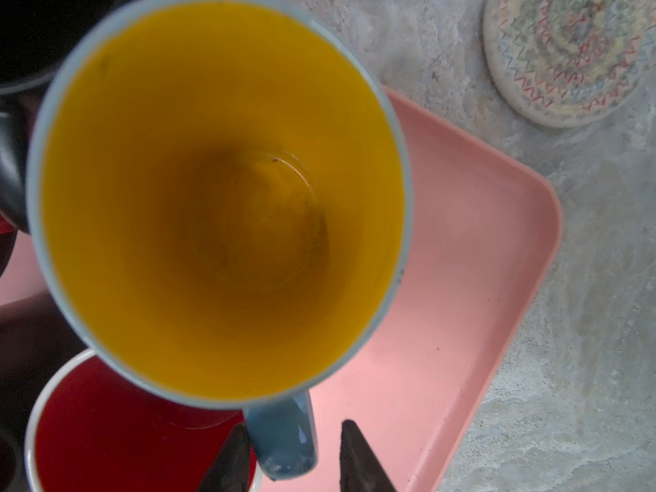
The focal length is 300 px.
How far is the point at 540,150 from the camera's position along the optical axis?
212 millimetres

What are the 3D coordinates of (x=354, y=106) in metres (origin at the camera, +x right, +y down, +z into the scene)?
(0.006, -0.031, 0.076)

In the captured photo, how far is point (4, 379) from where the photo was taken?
9.4 cm

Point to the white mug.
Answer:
(118,443)

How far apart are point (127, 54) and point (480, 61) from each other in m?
0.201

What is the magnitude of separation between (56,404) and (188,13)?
12.6cm

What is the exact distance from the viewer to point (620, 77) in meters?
0.210

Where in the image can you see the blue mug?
[223, 190]

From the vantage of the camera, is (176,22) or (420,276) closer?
(176,22)

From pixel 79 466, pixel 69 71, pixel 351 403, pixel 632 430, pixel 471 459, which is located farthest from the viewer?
pixel 632 430

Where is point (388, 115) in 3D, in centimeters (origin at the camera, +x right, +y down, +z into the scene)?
(1.2, -2.6, 6.8)

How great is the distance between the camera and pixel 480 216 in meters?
0.203

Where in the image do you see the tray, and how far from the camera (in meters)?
(477, 259), 0.205 meters

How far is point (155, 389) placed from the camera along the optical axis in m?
0.063

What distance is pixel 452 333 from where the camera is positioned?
205mm

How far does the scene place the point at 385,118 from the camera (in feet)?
0.226

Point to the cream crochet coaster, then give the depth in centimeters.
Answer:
(573, 52), 20.5 centimeters

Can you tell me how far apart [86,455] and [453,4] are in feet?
0.947

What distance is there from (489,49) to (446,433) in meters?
0.222

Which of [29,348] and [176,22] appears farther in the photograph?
[29,348]

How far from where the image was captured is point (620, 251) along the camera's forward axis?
0.227 meters
